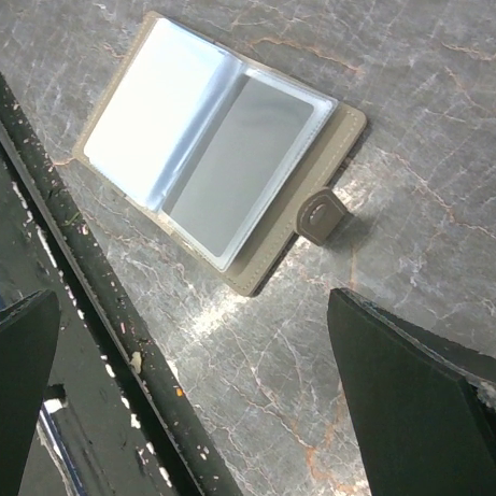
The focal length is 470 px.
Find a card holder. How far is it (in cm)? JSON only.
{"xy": [213, 140], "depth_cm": 24.5}
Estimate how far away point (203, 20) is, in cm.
27.1
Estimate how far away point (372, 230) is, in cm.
21.0
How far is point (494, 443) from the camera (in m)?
0.067
